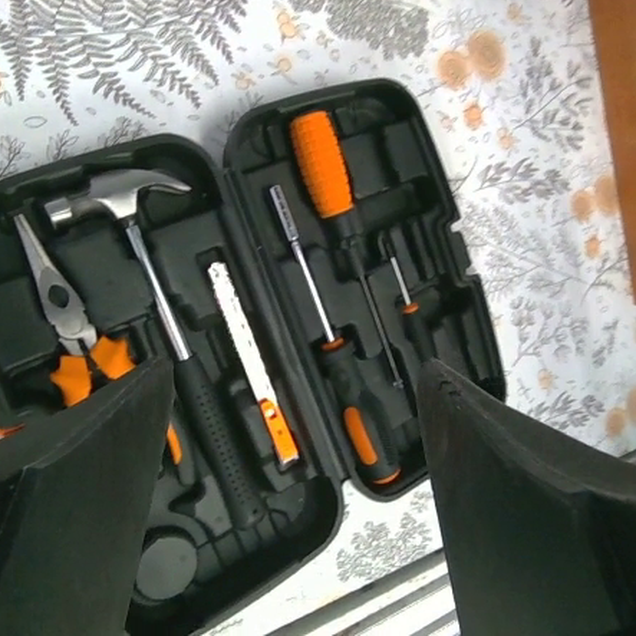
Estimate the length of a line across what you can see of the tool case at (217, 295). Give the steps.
Physical span ≈ 25.1 cm
Opposite edges: (161, 136), (310, 557)
Span in pixels = √((310 − 161)² + (557 − 136)²) = 447 px
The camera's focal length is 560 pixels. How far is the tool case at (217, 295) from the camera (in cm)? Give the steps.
Depth = focal length × physical span / span in pixels = 560 × 25.1 / 447 = 31.4 cm
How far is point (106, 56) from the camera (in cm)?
30.8
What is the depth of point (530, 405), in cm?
46.0
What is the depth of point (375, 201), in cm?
37.9
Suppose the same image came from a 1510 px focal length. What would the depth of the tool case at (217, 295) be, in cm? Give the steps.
Depth = focal length × physical span / span in pixels = 1510 × 25.1 / 447 = 84.8 cm
